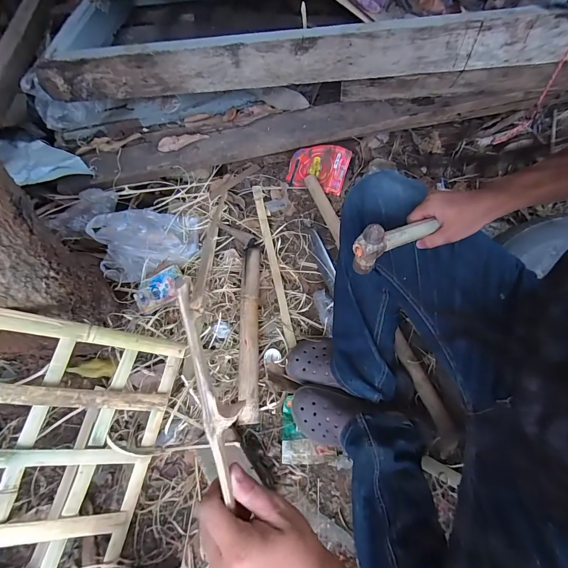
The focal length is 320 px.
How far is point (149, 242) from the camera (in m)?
0.784
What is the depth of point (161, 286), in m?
0.812
